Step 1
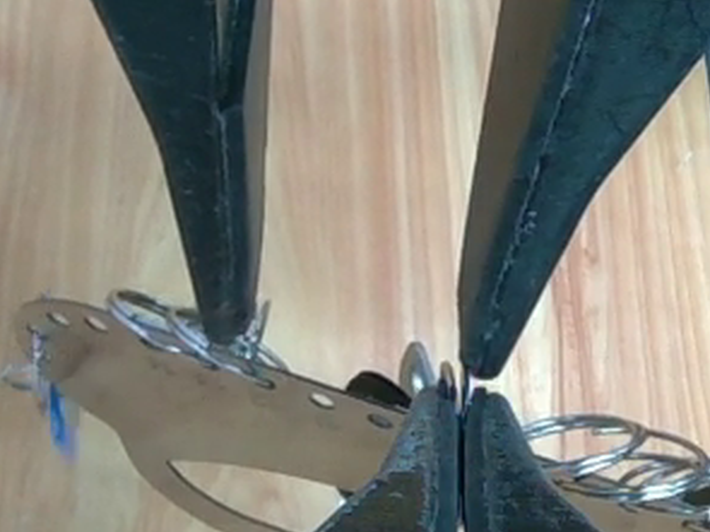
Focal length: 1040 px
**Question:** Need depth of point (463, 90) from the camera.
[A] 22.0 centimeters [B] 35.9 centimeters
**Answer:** [B] 35.9 centimeters

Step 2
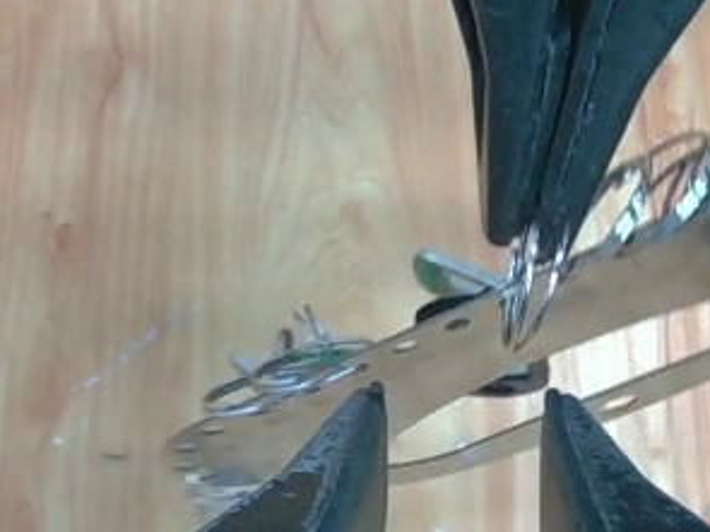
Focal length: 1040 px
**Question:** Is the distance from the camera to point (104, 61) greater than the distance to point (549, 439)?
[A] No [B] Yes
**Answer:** [B] Yes

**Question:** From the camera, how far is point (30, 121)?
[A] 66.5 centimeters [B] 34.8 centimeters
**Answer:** [B] 34.8 centimeters

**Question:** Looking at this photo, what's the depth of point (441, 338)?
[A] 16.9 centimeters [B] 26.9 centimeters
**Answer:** [A] 16.9 centimeters

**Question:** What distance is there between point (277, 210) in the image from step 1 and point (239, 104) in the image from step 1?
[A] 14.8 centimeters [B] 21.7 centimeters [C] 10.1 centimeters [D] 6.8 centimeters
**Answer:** [B] 21.7 centimeters

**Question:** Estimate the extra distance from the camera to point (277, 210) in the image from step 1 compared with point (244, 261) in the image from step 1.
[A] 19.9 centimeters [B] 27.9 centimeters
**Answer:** [A] 19.9 centimeters

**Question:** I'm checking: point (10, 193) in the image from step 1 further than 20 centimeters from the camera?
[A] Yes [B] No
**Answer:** [A] Yes

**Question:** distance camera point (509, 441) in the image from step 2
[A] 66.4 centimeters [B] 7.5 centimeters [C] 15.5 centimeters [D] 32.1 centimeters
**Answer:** [D] 32.1 centimeters

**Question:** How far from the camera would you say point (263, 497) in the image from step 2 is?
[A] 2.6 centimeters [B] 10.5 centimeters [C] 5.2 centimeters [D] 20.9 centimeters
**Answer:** [B] 10.5 centimeters

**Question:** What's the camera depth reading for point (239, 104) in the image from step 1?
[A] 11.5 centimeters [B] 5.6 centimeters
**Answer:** [A] 11.5 centimeters

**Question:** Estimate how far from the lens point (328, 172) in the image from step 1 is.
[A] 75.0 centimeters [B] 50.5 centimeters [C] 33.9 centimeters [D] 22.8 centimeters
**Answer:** [C] 33.9 centimeters

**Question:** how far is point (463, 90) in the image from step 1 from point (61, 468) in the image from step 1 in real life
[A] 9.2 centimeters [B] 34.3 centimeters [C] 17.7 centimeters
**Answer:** [C] 17.7 centimeters

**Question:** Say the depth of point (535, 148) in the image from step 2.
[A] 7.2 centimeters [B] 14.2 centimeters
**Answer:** [B] 14.2 centimeters

